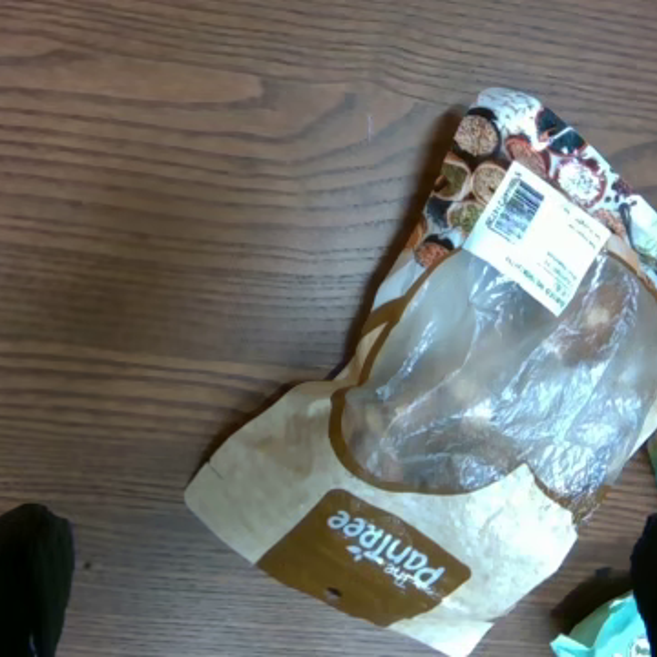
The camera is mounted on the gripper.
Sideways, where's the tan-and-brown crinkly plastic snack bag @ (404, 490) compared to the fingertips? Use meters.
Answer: Right 0.022 meters
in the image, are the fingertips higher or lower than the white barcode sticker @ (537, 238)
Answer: Lower
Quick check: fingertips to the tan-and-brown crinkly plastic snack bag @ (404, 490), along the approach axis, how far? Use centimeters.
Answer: 10.4 centimeters
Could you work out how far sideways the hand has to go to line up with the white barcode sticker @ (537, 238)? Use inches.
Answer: Right 2.8 inches
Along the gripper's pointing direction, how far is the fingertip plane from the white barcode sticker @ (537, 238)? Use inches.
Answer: 5.6 inches
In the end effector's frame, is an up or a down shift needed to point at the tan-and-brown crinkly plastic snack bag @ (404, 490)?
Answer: Down
